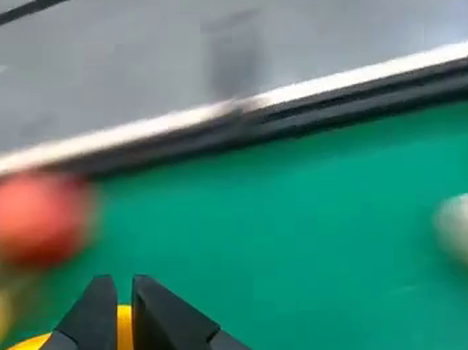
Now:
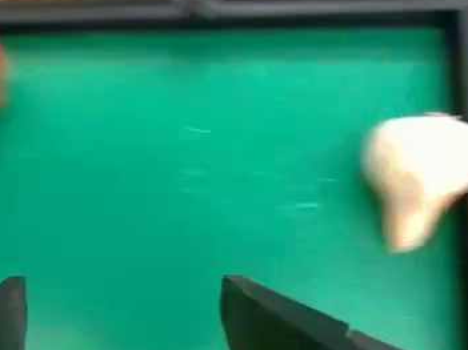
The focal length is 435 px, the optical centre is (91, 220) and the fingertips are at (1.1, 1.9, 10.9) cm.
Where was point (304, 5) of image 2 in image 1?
[335, 109]
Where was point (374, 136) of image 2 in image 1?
[448, 214]
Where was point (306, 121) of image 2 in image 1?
[373, 210]
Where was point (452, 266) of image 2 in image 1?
out of view
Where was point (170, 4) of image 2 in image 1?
[214, 133]
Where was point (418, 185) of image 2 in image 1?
out of view
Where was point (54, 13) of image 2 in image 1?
[132, 157]
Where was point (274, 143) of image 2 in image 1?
[347, 235]
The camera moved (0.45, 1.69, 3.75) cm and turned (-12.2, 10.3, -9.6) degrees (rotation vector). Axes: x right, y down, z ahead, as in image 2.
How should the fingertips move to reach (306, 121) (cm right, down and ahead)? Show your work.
Same point in image 1: (373, 210)
Lens distortion: small
Corrected for the turn = (373, 210) rotated by (12.2, -10.3, 9.6) degrees = (281, 159)
Parallax in y = 159 - 121 = 38 px
Pixels from centre = 159 - 220 = -61 px
Depth = (focal length · move down - pixels from centre · move ahead) / parallax = (435 · 1.69 - (-61) · 3.75) / 38 = (735.15 - (-228.75)) / 38 = 963.9 / 38 = 25.4 cm
Right of the camera = (x - centre x) · depth / focal length = (306 - 91) · 25.4 / 435 = 12.6 cm
Down from the camera = (y - centre y) · depth / focal length = (121 - 220) · 25.4 / 435 = -5.8 cm
From the fingertips = (right, down, depth) - fingertips = (12.6, -5.8, 25.4) - (1.1, 1.9, 10.9) = (11.5, -7.7, 14.5) cm
Between the fingers? no
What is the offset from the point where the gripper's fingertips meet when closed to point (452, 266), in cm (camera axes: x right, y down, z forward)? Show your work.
Same point in image 1: out of view, so can't triangulate
Depth ≈ 22.2 cm
Right of the camera ≈ 18.7 cm
Down from the camera ≈ 2.4 cm
From the fingertips = (right, down, depth) - fingertips = (18.7, 2.4, 22.2) - (1.1, 1.9, 10.9) = (17.6, 0.5, 11.3) cm
Between the fingers? no
